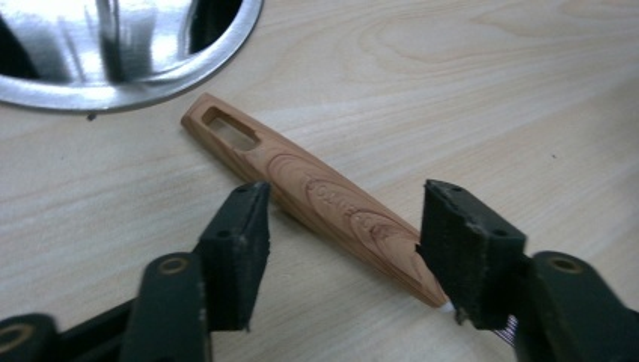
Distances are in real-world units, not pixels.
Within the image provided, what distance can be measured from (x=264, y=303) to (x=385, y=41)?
0.142m

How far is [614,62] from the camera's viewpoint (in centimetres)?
23.9

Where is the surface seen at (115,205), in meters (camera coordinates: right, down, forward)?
(-0.072, 0.009, 0.114)

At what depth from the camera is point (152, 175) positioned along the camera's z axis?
4.75 inches

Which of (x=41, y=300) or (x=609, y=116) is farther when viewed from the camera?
(x=609, y=116)

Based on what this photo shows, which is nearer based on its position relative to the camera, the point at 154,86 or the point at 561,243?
the point at 154,86

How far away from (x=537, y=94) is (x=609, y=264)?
0.350ft

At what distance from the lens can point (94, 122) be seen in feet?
0.390

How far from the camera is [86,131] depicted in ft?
0.385

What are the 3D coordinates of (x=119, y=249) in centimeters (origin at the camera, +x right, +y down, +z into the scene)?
(-6.8, 2.3, 11.1)

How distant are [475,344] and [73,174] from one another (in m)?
0.175

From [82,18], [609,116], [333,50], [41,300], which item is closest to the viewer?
[41,300]

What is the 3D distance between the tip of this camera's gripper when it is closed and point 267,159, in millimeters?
34

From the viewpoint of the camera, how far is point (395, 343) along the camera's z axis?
0.133 meters

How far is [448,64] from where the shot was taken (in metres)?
0.184

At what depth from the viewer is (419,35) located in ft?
0.599

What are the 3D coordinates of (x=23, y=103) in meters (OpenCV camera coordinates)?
(-0.102, -0.027, 0.112)

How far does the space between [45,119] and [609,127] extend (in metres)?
0.309

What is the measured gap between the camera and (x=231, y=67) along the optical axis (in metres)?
0.142

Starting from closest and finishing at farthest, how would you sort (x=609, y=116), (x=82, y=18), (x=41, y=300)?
(x=41, y=300) < (x=82, y=18) < (x=609, y=116)

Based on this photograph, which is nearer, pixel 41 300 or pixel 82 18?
pixel 41 300

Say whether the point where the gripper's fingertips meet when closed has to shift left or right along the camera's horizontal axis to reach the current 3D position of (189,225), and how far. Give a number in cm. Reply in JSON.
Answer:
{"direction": "left", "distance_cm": 5.8}

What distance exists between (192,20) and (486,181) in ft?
0.524

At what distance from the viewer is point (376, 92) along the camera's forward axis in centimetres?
16.3

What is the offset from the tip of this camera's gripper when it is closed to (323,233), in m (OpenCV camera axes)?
(-0.008, 0.012, 0.009)

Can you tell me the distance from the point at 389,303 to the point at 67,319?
114 millimetres

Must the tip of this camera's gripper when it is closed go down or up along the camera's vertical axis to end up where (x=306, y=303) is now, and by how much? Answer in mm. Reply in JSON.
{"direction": "down", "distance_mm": 40}
